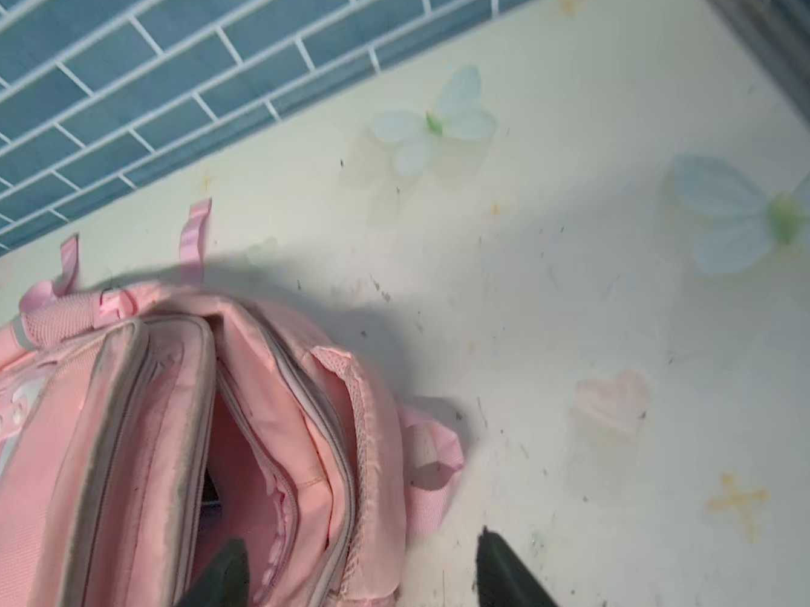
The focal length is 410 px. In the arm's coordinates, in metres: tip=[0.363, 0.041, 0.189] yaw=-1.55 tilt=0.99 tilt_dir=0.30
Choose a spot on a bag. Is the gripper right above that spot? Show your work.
Bag: pixel (146, 395)
Spot straight below the gripper: (464, 547)
Gap right in the image ≈ -0.161 m
Gap up in the image ≈ 0.076 m
Image right, in the arm's axes = (cos(yaw), sin(yaw)) = (cos(-1.55), sin(-1.55)) = (0.021, -1.000)
Image up, in the arm's axes = (-sin(yaw), cos(yaw)) = (1.000, 0.021)
Move = gap right × image right + gap up × image up = -0.161 × (0.021, -1.000) + 0.076 × (1.000, 0.021) = (0.073, 0.163) m
Goal = tip + move = (0.363, 0.041) + (0.073, 0.163) = (0.436, 0.204) m
Length of the move = √(0.073² + 0.163²) = 0.179 m
Lined up (within 0.02 m)? 0.179 ≥ 0.02, so no
